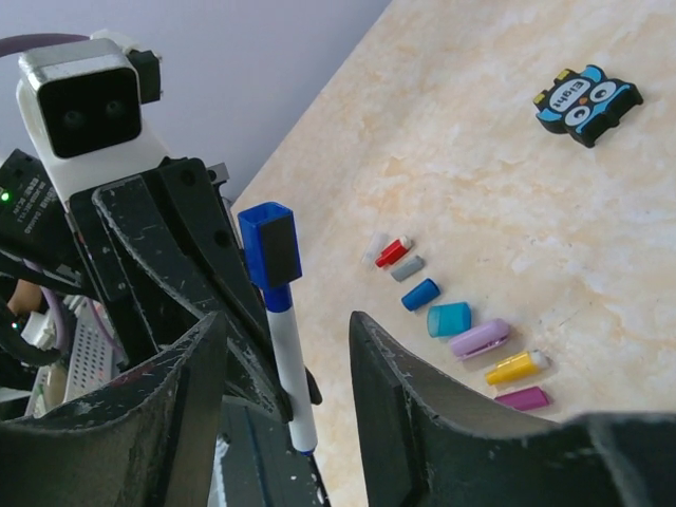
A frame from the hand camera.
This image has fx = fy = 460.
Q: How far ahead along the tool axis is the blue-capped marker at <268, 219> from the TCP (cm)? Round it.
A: approx. 1 centimeter
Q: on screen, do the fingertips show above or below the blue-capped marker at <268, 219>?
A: below
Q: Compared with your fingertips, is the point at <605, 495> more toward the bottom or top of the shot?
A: bottom
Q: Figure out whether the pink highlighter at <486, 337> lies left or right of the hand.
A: right
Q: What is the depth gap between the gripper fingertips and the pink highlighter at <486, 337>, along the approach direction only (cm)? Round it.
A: approx. 8 centimeters
